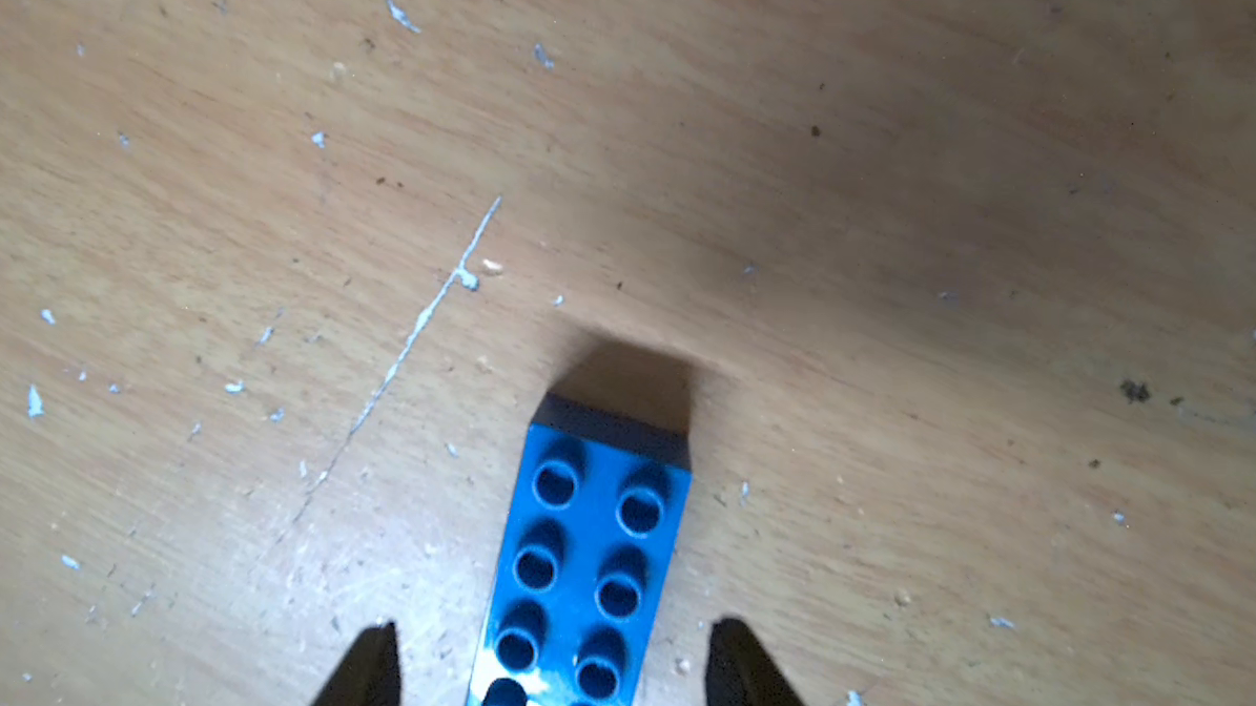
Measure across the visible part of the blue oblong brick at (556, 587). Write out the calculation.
Real span ≈ 3.0 cm
Opposite edges: (496, 572), (657, 613)
Span in the image = sqrt((657 - 496)^2 + (613 - 572)^2) = 166 px
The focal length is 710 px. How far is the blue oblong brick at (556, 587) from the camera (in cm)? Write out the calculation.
Distance = focal length * real span / span in the image = 710 * 3.0 / 166 = 12.8 cm
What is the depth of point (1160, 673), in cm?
13.6
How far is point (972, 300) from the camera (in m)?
0.134
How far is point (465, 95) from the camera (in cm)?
14.6
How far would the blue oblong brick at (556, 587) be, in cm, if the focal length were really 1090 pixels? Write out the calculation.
Distance = focal length * real span / span in the image = 1090 * 3.0 / 166 = 19.7 cm
